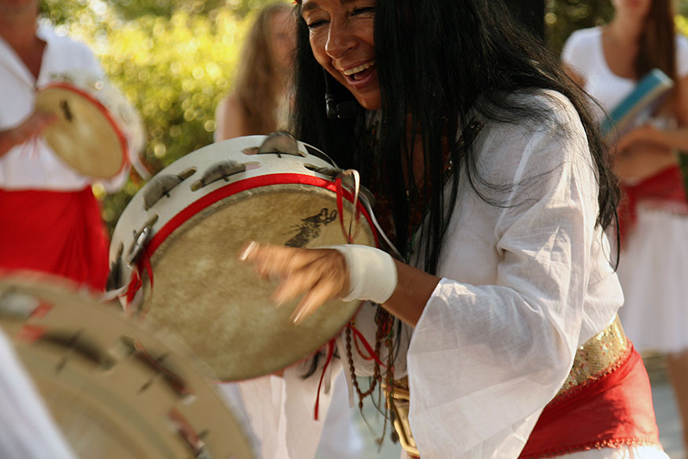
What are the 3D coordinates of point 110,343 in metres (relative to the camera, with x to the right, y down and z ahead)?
(-0.19, 0.09, 0.86)

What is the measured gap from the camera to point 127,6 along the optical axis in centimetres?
1879

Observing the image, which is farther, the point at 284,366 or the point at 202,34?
the point at 202,34

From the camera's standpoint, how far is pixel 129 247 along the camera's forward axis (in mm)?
1608

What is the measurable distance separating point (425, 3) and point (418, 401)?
0.66m

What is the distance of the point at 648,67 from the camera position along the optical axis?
4.51 meters

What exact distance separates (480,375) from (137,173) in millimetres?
2271

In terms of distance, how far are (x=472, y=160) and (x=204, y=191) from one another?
0.45 metres

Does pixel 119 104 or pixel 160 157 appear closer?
pixel 119 104

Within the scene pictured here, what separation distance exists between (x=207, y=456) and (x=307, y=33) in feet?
4.29

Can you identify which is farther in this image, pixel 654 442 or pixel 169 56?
pixel 169 56

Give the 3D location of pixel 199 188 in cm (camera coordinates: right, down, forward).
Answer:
(-22, -6, 163)

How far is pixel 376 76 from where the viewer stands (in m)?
1.86

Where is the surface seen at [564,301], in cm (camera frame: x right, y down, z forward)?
(33, 11, 158)

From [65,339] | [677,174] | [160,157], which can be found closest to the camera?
[65,339]

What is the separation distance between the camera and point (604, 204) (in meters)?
1.90

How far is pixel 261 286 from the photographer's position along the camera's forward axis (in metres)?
1.84

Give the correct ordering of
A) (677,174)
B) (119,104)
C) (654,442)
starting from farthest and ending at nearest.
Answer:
(677,174), (119,104), (654,442)

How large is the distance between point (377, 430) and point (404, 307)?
168 inches

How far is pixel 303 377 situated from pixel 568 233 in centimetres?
65

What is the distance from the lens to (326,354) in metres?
2.00

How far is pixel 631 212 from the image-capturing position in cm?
460

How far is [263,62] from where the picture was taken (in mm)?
4253
